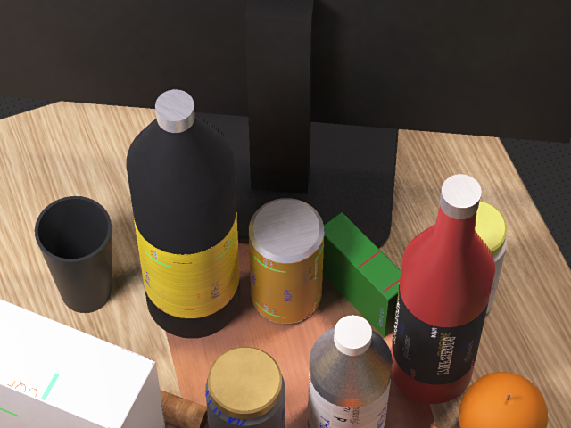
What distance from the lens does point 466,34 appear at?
55.23 inches

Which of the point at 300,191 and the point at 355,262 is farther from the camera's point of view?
the point at 300,191

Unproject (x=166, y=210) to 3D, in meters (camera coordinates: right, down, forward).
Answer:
(-0.096, -0.003, 1.335)

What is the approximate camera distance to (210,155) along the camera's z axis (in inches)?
51.95

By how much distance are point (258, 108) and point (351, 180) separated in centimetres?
16.4

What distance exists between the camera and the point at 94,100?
1.54 m

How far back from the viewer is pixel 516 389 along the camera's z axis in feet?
4.67

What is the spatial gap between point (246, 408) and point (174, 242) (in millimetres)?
150

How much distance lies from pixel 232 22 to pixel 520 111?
276 mm

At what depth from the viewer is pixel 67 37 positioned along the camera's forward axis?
4.803 feet

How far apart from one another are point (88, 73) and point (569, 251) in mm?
980

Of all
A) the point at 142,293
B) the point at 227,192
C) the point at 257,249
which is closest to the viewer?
the point at 227,192

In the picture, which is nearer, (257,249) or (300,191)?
(257,249)

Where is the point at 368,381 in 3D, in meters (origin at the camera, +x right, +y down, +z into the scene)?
(0.068, 0.137, 1.357)

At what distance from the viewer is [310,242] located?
4.720ft

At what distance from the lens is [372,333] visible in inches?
54.27

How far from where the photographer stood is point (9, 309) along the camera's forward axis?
1287 mm
